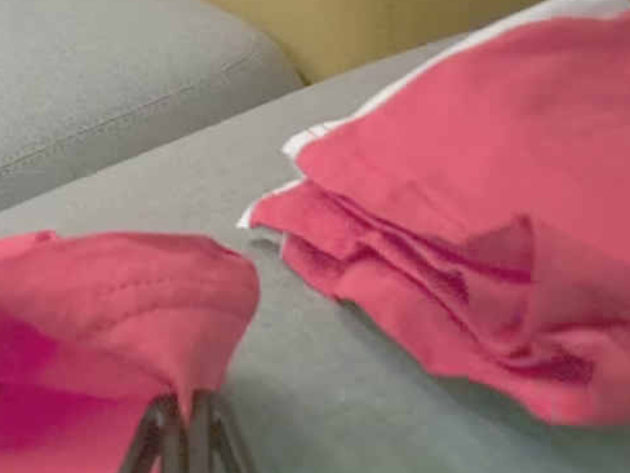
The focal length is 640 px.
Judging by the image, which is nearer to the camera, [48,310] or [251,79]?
[48,310]

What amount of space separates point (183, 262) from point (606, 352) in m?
0.088

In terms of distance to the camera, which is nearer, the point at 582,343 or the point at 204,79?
the point at 582,343

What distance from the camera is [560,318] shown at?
142 mm

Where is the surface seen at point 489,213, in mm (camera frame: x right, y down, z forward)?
(40, -4, 166)

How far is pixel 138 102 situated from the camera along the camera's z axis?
0.520 metres

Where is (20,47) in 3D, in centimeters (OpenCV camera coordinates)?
(-27.8, -18.2, 60.3)

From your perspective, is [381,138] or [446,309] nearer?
[446,309]

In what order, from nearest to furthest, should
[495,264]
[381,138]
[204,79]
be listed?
1. [495,264]
2. [381,138]
3. [204,79]

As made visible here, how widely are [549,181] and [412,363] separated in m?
0.056

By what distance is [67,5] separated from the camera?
2.294 feet

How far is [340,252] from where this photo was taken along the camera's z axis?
0.654ft

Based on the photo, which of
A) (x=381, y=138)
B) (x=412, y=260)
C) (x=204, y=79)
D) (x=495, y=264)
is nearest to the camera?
(x=495, y=264)

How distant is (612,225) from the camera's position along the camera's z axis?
0.154m

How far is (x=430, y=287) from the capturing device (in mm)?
171

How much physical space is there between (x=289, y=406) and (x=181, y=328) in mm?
51

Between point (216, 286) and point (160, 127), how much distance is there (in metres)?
0.406

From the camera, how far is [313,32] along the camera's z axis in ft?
1.914

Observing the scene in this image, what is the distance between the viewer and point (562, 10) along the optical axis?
26.5cm

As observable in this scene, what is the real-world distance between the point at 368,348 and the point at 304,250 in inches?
1.83

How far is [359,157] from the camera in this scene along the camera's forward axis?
8.92 inches

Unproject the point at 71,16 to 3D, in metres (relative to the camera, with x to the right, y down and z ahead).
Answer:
(-0.247, -0.224, 0.661)
